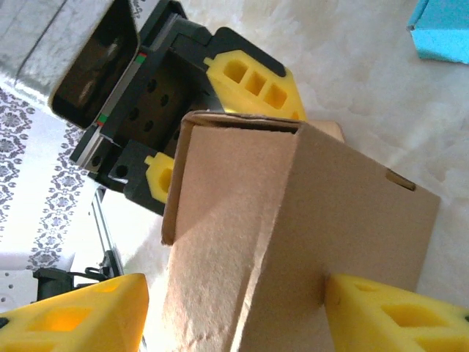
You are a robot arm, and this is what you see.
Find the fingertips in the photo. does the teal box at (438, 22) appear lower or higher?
Higher
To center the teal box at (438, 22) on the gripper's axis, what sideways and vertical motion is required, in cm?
Right: 11.5 cm, up: 8.2 cm
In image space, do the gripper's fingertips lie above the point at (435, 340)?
Yes
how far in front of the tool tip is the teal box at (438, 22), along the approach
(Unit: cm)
11.5 cm
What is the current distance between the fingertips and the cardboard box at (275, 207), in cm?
3.8 cm
